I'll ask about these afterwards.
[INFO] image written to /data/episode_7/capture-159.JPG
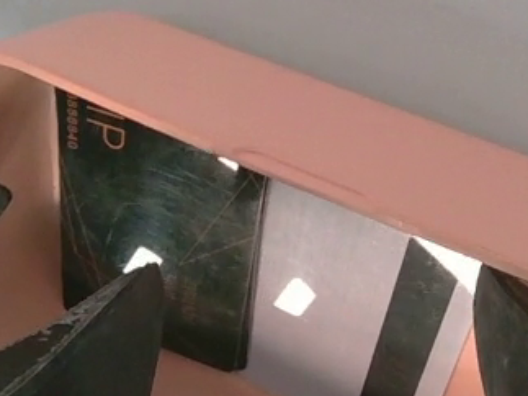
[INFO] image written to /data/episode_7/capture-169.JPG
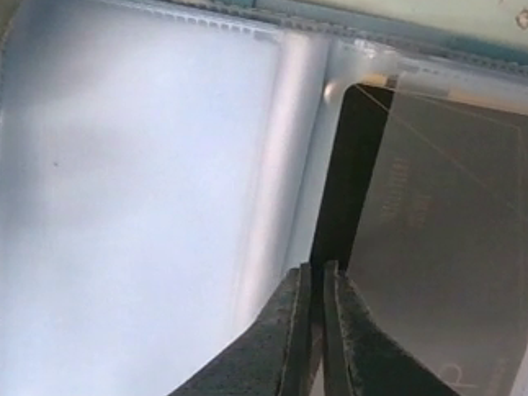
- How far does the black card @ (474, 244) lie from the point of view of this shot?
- 16.3 centimeters
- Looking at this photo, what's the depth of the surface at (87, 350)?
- 16.6 centimeters
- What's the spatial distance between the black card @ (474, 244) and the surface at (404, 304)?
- 2.2 centimeters
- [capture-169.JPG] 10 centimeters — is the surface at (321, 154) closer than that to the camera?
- no
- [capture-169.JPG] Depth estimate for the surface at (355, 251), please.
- 16.1 centimeters
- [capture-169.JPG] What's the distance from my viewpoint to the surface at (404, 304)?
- 16.8 centimeters
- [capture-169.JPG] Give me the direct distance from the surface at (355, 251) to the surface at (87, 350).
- 6.6 centimeters
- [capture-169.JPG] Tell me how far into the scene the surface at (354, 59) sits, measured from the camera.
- 14.5 centimeters
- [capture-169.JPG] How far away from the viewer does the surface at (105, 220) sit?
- 15.4 centimeters
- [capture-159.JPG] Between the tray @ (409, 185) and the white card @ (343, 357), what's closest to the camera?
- the tray
